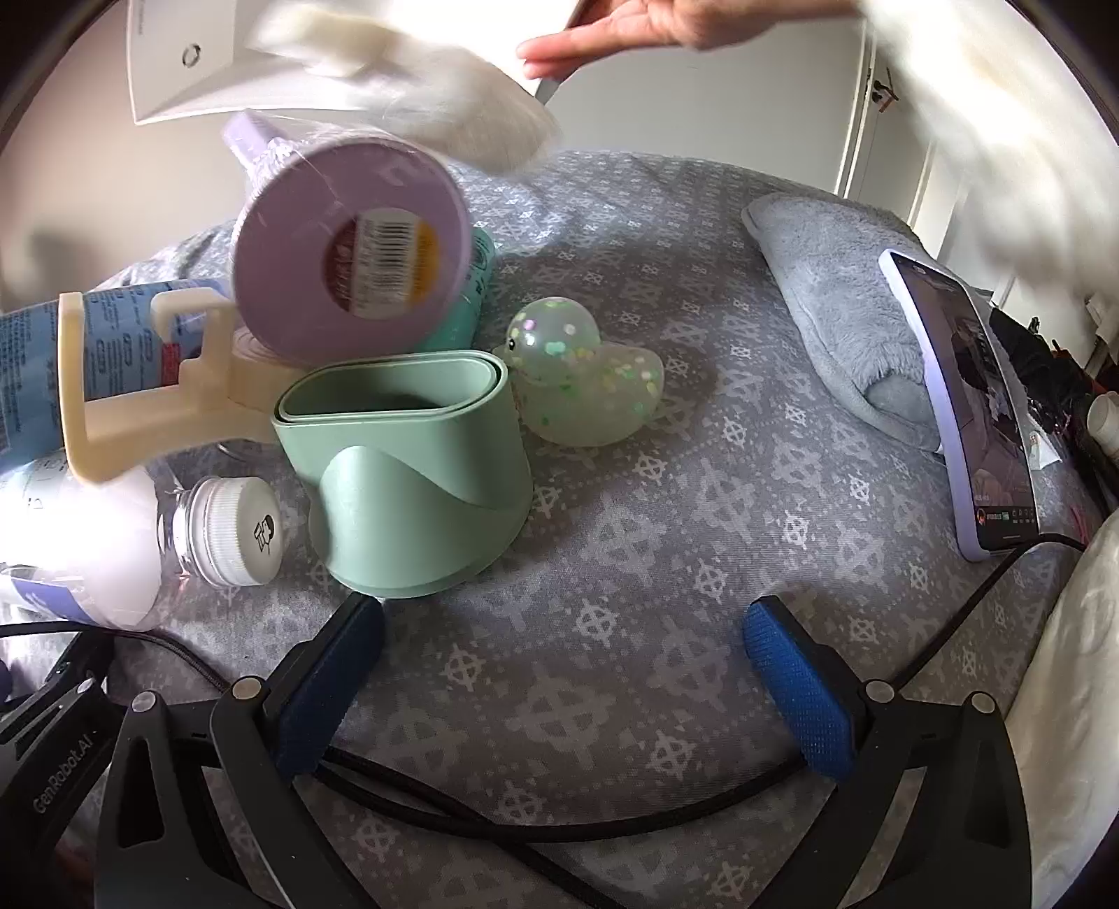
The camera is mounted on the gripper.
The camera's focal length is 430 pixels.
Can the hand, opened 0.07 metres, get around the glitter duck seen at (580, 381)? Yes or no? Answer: Yes.
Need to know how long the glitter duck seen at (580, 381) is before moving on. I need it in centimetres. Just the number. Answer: 5
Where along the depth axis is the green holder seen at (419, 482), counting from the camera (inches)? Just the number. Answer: 4
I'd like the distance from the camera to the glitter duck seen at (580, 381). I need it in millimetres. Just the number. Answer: 130
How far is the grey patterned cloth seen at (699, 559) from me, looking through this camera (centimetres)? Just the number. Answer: 12
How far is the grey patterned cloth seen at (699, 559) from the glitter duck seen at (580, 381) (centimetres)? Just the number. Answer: 6
